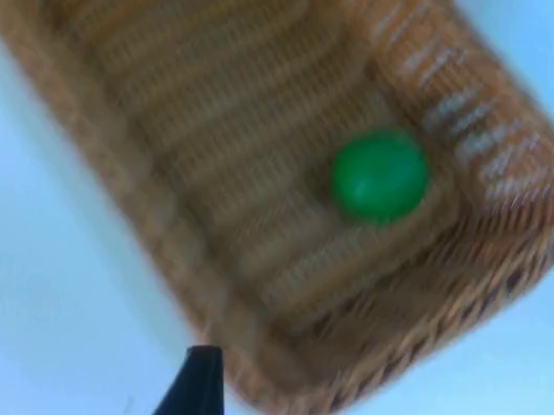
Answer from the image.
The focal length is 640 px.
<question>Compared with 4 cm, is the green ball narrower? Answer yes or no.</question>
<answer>no</answer>
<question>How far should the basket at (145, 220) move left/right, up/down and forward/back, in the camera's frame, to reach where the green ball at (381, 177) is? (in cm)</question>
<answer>right: 11.3 cm / up: 2.1 cm / forward: 5.3 cm</answer>
